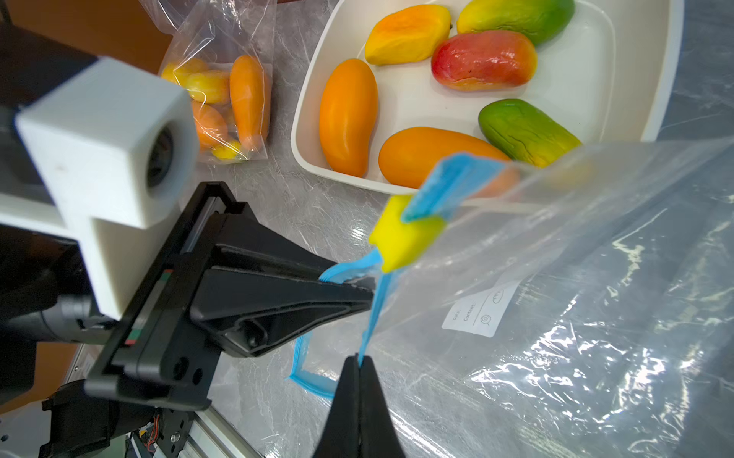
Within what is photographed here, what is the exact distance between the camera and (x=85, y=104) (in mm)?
63

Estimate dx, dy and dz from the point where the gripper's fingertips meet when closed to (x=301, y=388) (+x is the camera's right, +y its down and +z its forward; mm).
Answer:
(-77, 154, 247)

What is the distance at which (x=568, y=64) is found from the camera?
0.295 m

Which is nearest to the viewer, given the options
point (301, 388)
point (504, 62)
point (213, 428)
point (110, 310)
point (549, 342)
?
point (110, 310)

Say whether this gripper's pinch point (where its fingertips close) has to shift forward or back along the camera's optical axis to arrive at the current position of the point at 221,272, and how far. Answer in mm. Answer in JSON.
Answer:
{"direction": "forward", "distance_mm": 21}

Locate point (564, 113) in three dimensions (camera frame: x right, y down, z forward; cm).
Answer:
(22.9, -11.4, 28.5)

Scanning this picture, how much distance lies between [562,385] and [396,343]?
16.0 centimetres

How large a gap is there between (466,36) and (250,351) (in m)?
0.377

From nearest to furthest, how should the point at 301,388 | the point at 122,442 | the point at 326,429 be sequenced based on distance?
the point at 326,429 < the point at 301,388 < the point at 122,442

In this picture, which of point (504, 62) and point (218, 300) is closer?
point (218, 300)

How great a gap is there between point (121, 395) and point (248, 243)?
71 mm

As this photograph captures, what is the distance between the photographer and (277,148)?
0.469 metres

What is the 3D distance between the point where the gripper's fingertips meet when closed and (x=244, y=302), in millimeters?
57

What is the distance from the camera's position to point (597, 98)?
274 millimetres

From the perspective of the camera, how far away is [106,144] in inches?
2.41

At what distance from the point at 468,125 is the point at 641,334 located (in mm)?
257

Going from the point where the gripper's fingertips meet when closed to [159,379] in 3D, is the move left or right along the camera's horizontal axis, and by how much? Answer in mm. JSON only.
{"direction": "left", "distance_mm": 78}

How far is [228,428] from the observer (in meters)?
0.375

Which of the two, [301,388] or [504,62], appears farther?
[301,388]

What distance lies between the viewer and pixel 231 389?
1.271ft

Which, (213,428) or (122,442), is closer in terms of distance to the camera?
(213,428)

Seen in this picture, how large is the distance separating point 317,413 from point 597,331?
0.316m

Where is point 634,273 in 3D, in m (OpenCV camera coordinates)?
(0.253, 0.043, 0.236)

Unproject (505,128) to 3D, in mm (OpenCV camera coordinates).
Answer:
(154, -94, 270)

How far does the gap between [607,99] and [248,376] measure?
0.550m

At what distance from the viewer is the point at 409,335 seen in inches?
11.97

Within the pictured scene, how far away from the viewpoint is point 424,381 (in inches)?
11.28
